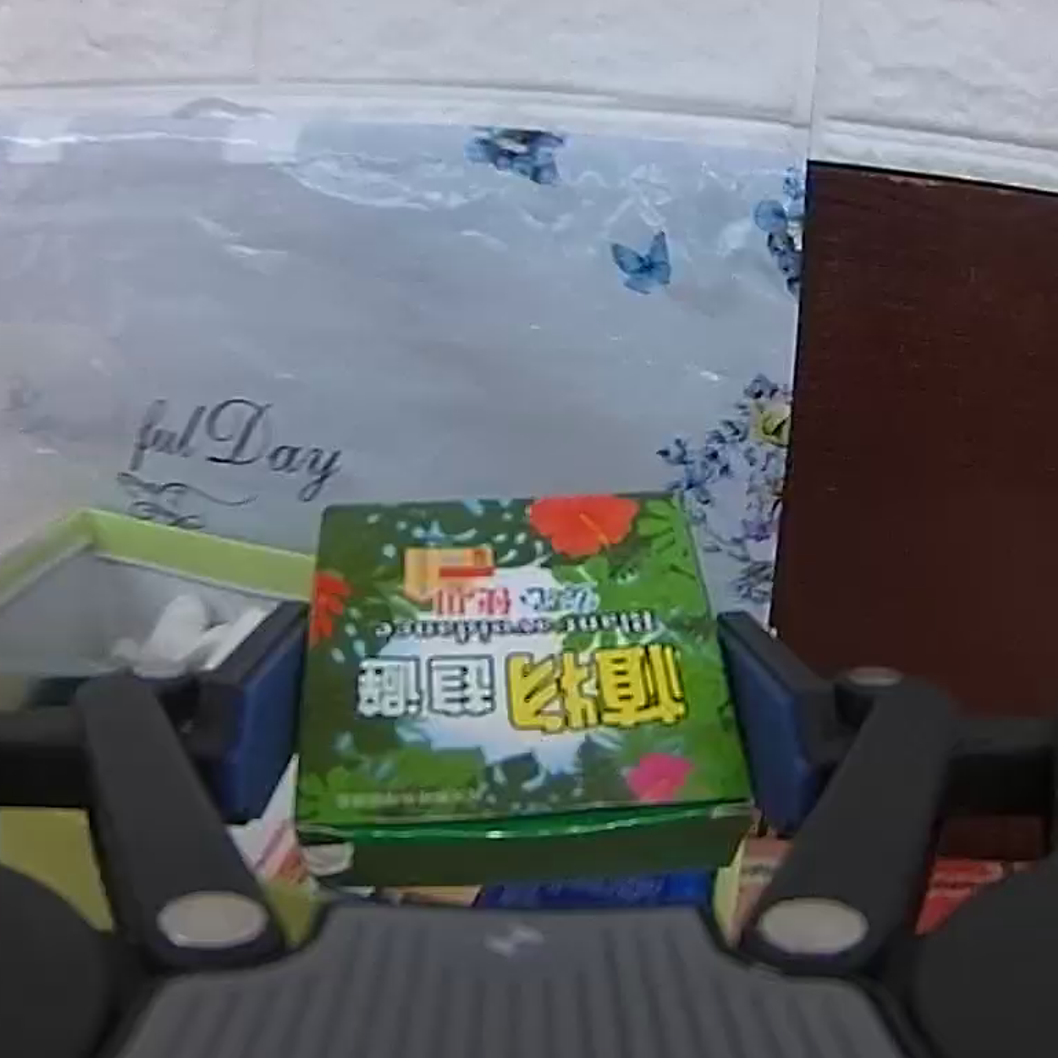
Prompt: Planning a pinch grasp on the green box near (511, 688): how wide is it? Report lengths in cm. No need to be exact. Write numbers in words.
Response: Five centimetres.

Prompt: How far from the camera would you say the green box near (511, 688) is? Report lengths in cm. No need to be exact. Write numbers in words.
Response: Twelve centimetres.

